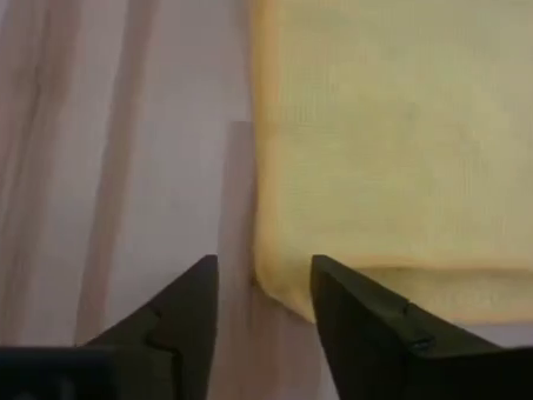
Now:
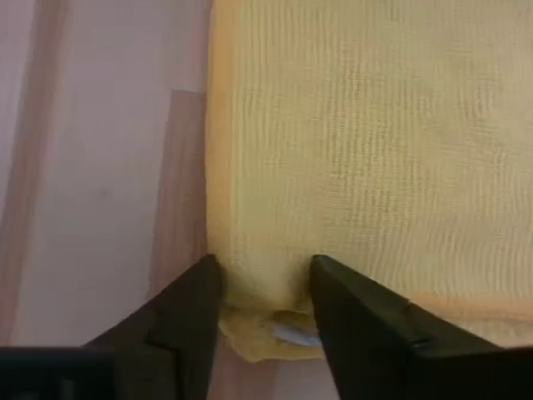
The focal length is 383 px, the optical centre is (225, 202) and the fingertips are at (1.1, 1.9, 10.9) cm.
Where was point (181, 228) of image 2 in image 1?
[241, 229]
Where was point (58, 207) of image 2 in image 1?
[139, 215]
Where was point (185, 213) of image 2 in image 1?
[245, 215]
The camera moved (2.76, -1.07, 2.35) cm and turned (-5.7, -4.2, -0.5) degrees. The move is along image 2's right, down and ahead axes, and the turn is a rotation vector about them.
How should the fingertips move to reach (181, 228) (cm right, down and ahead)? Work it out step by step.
Match in image 1: (241, 229)
Lens distortion: small
With the camera's turn undone = (241, 229) rotated by (5.7, 4.2, 0.5) degrees = (269, 191)
Shift in x = 269 - 181 = 88 px
Pixels from centre = 269 - 225 = 44 px
Depth = (focal length × move right - pixels from centre × move ahead) / shift = (383 × 2.76 - 44 × 2.35) / 88 = (1057.08 - 103.4) / 88 = 953.68 / 88 = 10.8 cm
Right of the camera = (x - centre x) × depth / focal length = (181 - 225) × 10.8 / 383 = -1.2 cm
Down from the camera = (y - centre y) × depth / focal length = (228 - 202) × 10.8 / 383 = 0.7 cm
From the fingertips = (right, down, depth) - fingertips = (-1.2, 0.7, 10.8) - (1.1, 1.9, 10.9) = (-2.3, -1.2, -0.1) cm
Between the fingers? maybe
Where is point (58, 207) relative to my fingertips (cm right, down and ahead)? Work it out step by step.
Match in image 1: (139, 215)
Lens distortion: small
With the camera's turn undone = (139, 215) rotated by (5.7, 4.2, 0.5) degrees = (168, 176)
Shift in x = 168 - 58 = 110 px
Pixels from centre = 168 - 225 = -57 px
Depth = (focal length × move right - pixels from centre × move ahead) / shift = (383 × 2.76 - (-57) × 2.35) / 110 = (1057.08 - (-133.95)) / 110 = 1191.03 / 110 = 10.8 cm
Right of the camera = (x - centre x) × depth / focal length = (58 - 225) × 10.8 / 383 = -4.7 cm
Down from the camera = (y - centre y) × depth / focal length = (207 - 202) × 10.8 / 383 = 0.1 cm
From the fingertips = (right, down, depth) - fingertips = (-4.7, 0.1, 10.8) - (1.1, 1.9, 10.9) = (-5.8, -1.8, -0.1) cm
Between the fingers? no
